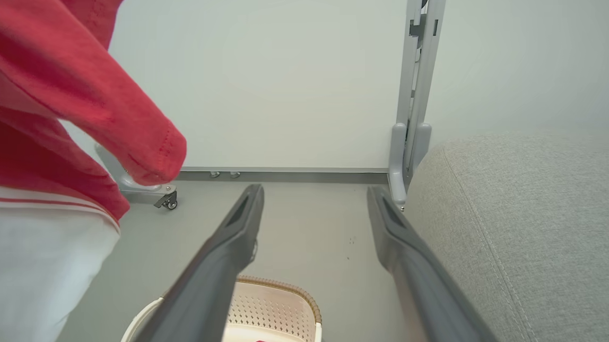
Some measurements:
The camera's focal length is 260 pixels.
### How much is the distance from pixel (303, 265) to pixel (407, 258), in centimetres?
A straight line from pixel (303, 265) to pixel (407, 258) would be 63.3 cm long.

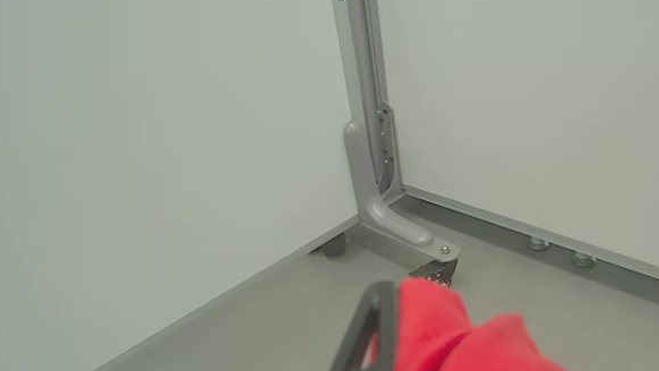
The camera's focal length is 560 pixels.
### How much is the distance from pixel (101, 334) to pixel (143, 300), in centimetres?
A straight line from pixel (101, 334) to pixel (143, 300) would be 6.8 cm long.

